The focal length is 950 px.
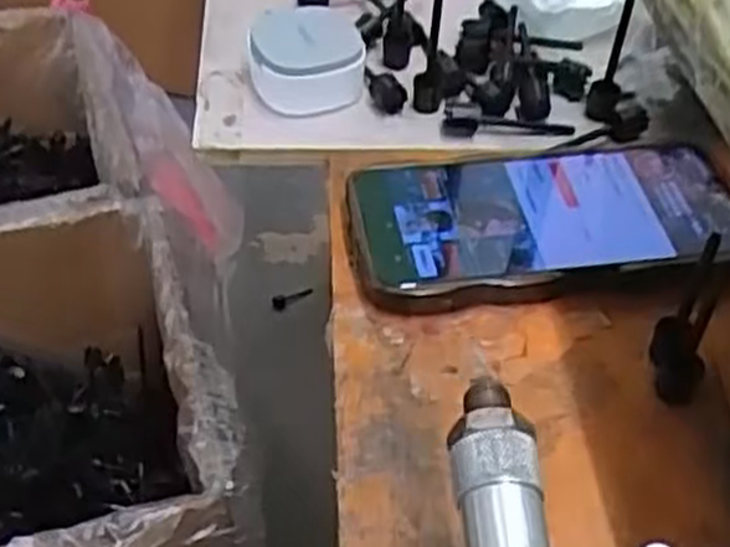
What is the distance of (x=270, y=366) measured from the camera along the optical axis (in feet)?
4.62

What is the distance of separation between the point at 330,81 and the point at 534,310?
0.16 metres

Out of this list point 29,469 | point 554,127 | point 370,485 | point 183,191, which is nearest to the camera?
point 370,485

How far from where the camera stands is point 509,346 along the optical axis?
14.49 inches

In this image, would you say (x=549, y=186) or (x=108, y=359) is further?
(x=108, y=359)

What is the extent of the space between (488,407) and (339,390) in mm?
103

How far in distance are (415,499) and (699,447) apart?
4.23 inches

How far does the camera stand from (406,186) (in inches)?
16.32

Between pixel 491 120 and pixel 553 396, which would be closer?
pixel 553 396

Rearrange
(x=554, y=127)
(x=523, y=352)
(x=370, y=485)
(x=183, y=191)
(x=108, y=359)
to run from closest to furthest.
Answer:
(x=370, y=485)
(x=523, y=352)
(x=554, y=127)
(x=108, y=359)
(x=183, y=191)

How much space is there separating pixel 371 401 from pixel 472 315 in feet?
0.19

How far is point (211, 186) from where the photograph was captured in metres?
1.06

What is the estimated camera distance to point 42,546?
0.58 m

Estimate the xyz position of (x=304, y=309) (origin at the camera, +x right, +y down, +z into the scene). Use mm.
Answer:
(-85, 52, 1330)

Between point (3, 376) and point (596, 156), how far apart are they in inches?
23.31

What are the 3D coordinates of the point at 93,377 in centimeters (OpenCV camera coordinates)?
(-25.6, 9.9, 89.2)

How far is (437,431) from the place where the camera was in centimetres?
34.2

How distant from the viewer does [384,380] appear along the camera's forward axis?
1.171 feet

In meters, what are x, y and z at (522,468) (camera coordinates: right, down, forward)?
(0.041, 0.051, 0.246)

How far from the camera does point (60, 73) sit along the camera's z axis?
3.437 feet

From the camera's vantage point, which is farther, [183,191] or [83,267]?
[183,191]

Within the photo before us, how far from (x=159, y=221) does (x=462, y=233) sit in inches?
18.51

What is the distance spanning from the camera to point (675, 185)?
0.43 metres
